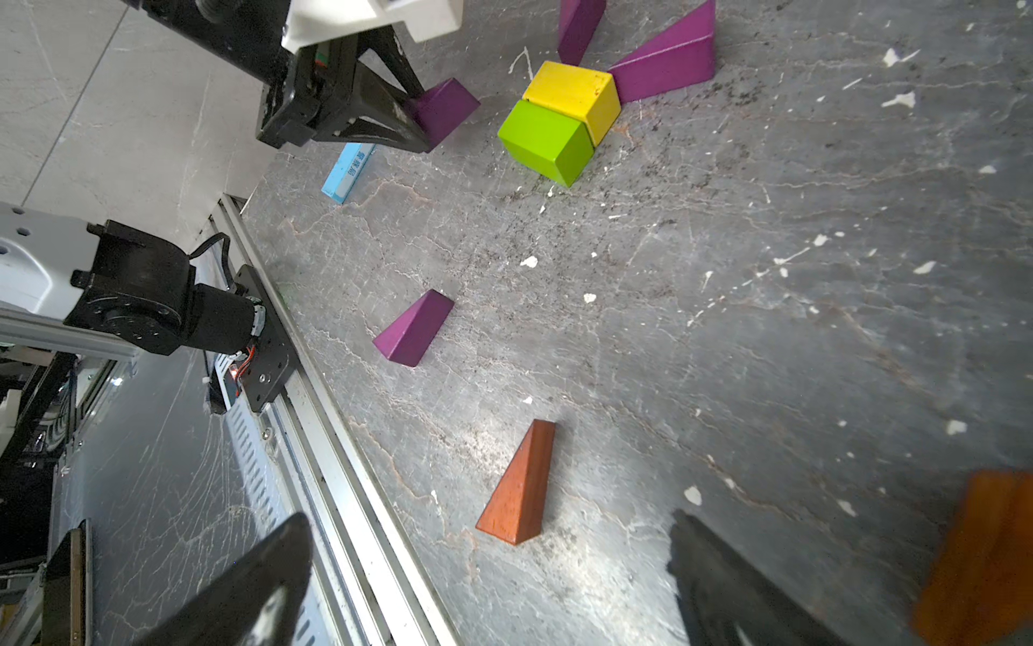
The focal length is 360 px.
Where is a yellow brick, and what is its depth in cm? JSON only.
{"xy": [572, 90], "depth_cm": 24.0}
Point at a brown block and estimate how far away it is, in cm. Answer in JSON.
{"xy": [511, 519], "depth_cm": 18.5}
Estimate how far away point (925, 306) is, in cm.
15.2
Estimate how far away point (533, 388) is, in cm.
23.0
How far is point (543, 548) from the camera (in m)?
0.202
